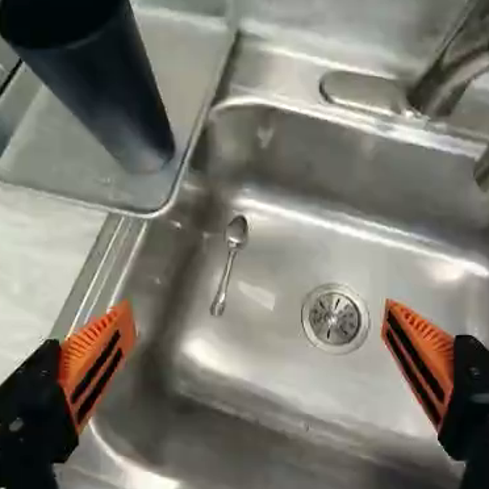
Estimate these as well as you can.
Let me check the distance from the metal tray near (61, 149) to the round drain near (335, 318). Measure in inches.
Around 18.1 in.
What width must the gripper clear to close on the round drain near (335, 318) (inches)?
Around 4.3 in.
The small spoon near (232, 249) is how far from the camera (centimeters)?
Around 54.4 cm.
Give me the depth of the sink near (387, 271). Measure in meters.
Around 0.542 m.
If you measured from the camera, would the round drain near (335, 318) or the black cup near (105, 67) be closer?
The black cup.
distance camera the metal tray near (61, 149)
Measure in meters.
Around 0.360 m.
